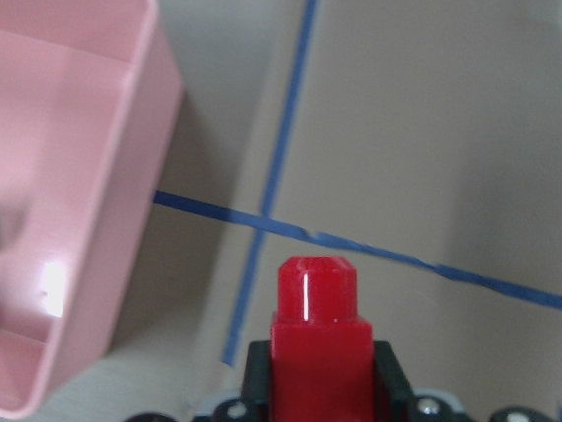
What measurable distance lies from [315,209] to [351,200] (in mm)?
27

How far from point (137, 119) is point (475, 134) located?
0.241 meters

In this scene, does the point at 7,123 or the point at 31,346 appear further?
the point at 7,123

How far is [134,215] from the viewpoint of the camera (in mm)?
317

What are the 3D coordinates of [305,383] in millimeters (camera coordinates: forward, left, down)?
(139, -7, 52)

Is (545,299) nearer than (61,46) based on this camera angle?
Yes

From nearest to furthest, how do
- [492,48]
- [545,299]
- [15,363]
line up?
[15,363] < [545,299] < [492,48]

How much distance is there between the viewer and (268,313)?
333 mm

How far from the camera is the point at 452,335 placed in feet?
1.068

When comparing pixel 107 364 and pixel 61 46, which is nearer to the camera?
pixel 107 364

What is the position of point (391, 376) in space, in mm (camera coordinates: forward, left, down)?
(131, -31, 47)

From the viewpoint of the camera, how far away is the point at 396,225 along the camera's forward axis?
0.337m

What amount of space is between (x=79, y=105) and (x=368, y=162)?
0.226 meters

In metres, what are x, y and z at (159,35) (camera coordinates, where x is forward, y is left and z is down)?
(0.271, 0.072, -0.104)

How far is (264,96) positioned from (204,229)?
0.111 meters

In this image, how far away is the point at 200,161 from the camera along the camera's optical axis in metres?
0.348

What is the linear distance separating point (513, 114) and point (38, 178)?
363 millimetres

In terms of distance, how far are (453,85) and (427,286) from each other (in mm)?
153

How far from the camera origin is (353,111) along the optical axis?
348 mm

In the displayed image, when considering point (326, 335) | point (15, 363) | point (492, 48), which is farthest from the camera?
point (492, 48)

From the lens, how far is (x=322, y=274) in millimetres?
148

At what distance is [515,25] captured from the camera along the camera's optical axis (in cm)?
35.1

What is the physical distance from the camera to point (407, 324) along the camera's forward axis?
1.075ft
